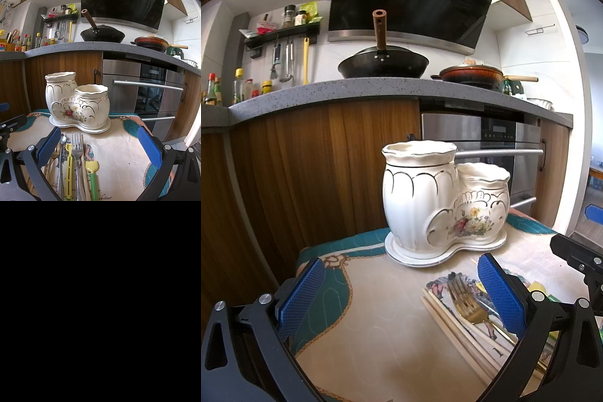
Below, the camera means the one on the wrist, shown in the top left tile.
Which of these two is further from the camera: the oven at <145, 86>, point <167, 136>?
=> Point <167, 136>
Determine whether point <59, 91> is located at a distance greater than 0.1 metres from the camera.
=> Yep
